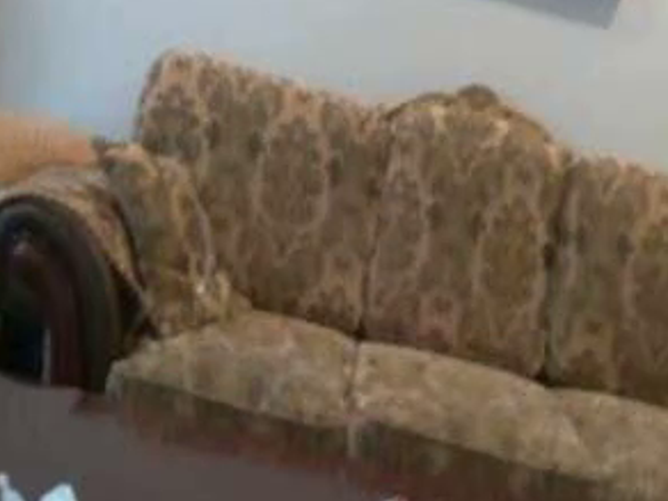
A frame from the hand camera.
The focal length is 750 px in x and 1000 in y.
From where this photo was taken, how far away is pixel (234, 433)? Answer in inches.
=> That's 45.6 in.
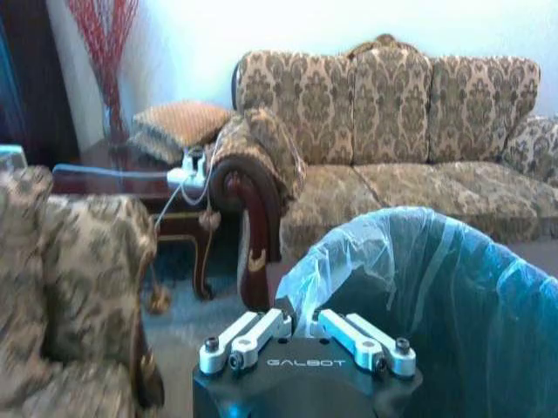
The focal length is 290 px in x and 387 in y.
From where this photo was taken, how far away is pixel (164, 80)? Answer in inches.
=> That's 73.1 in.
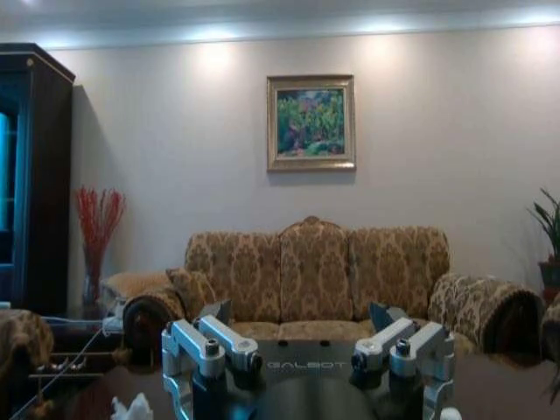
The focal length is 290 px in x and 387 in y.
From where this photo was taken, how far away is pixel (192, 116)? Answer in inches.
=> That's 99.6 in.
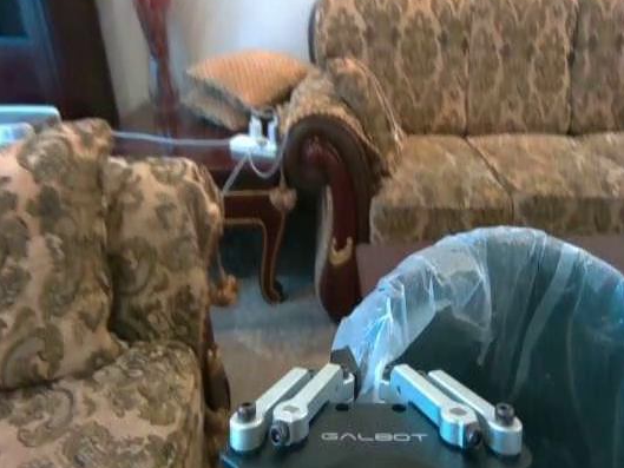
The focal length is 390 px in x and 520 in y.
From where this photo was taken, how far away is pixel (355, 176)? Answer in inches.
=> That's 52.5 in.
